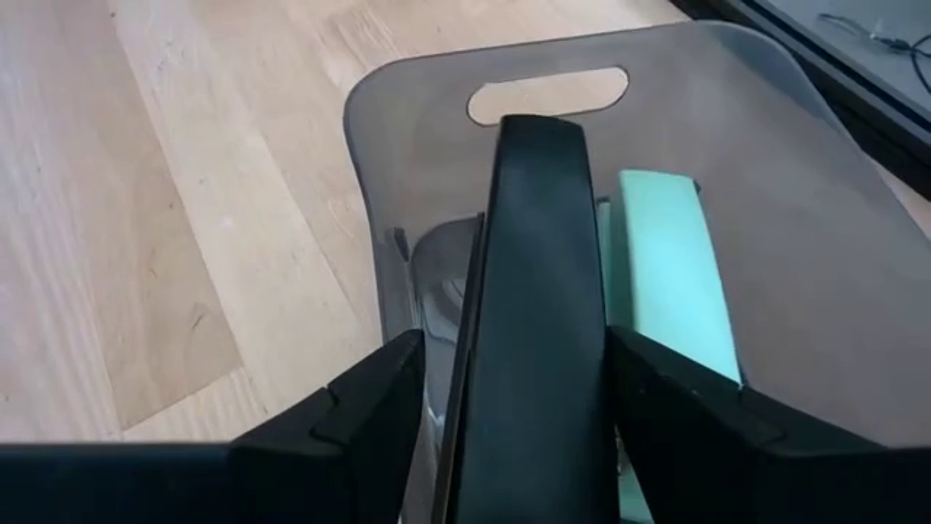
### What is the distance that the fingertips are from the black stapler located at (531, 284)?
0.016 meters.

